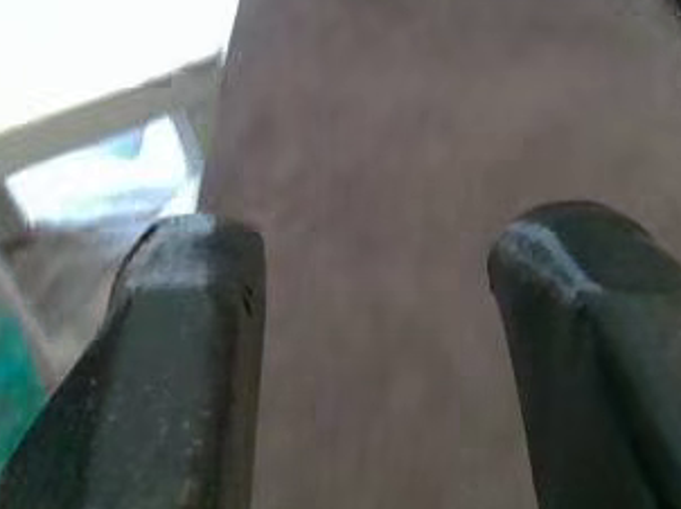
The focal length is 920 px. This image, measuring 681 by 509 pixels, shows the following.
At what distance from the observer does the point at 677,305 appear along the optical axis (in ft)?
0.25

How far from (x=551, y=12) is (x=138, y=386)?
1.376 feet

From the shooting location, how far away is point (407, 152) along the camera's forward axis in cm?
35.1

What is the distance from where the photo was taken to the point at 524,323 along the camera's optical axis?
0.10 m

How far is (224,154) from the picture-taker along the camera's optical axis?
16.03 inches

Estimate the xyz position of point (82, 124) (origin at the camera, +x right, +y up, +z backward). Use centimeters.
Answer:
(-24.0, 12.1, -83.2)

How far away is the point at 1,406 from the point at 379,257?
495 millimetres

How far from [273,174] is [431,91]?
0.251ft

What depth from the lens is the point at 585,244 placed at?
0.09 meters

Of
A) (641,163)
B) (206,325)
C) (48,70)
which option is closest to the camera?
(206,325)

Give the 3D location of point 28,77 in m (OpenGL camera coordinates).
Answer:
(-0.302, 0.171, -0.859)

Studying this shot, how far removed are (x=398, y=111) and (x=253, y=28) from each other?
0.482 feet

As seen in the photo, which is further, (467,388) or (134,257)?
(467,388)

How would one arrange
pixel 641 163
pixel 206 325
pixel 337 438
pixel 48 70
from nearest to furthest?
pixel 206 325 → pixel 337 438 → pixel 641 163 → pixel 48 70

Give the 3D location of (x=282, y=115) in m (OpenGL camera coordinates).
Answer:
(-0.026, 0.061, -0.397)

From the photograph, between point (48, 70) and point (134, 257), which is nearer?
point (134, 257)

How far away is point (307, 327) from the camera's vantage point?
0.29 m

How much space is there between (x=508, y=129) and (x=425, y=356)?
0.12m

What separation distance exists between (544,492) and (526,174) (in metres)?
0.25

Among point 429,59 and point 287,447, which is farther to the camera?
point 429,59

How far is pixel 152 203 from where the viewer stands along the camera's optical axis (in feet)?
4.11

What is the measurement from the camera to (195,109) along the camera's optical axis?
0.86 metres

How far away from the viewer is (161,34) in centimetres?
88.0
